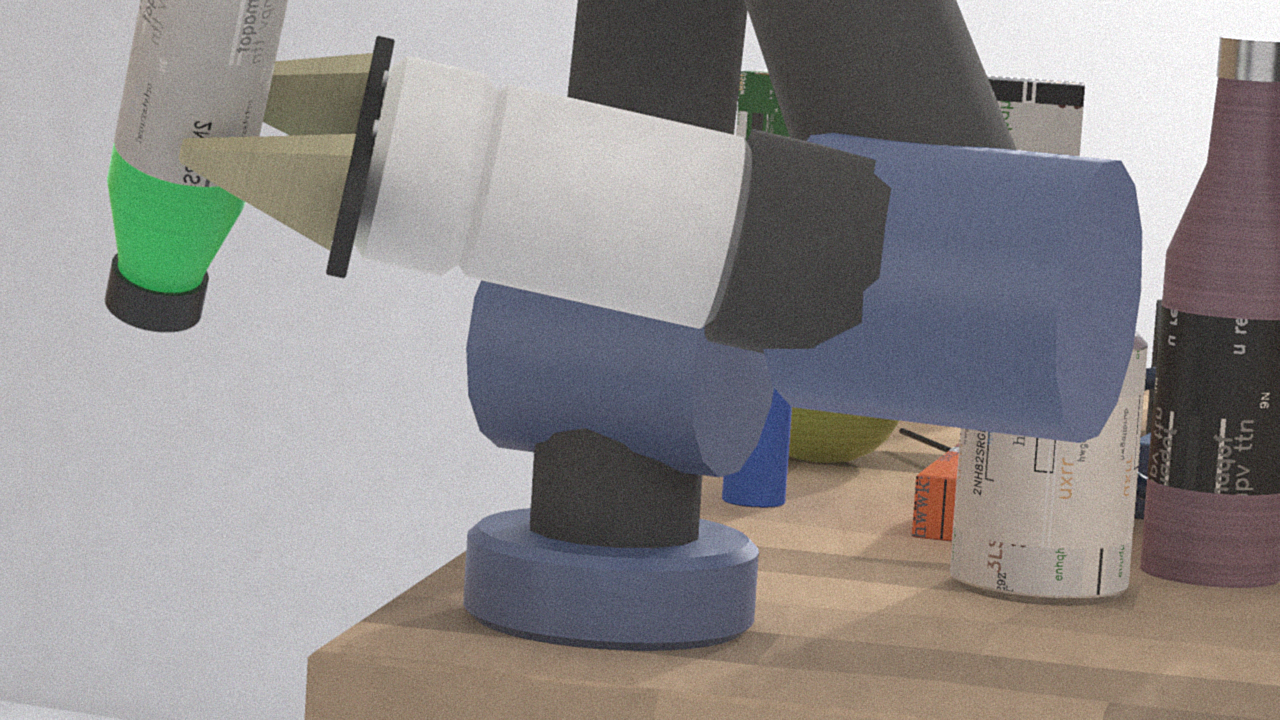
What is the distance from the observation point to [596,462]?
140.9cm

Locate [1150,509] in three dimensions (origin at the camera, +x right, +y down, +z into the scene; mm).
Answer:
(219, 64, 1614)

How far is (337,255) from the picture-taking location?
107.6 centimetres

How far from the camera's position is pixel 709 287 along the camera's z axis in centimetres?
111.2

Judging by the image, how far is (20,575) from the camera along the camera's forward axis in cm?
470.4

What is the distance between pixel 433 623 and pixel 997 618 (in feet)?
0.766

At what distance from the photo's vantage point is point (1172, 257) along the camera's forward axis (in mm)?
1598

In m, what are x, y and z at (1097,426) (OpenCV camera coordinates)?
(0.138, 0.020, 1.136)

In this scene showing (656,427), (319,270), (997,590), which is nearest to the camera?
(656,427)

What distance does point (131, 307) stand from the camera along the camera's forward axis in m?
1.138

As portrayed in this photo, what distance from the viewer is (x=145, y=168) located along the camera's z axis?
1109mm

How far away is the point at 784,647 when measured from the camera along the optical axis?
55.96 inches

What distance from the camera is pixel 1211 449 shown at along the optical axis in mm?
1589

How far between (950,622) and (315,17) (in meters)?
3.081

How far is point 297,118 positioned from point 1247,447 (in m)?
0.583

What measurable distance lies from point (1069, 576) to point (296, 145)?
0.536 m

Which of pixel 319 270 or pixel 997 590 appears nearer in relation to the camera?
pixel 997 590

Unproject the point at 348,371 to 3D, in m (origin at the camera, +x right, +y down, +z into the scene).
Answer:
(-0.350, 0.014, 4.517)

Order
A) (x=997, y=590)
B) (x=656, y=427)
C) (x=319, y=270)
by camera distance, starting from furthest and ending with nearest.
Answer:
(x=319, y=270), (x=997, y=590), (x=656, y=427)

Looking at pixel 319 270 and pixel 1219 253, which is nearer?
pixel 1219 253

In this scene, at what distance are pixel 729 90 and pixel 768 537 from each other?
292mm

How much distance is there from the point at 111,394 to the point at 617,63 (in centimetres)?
329.7
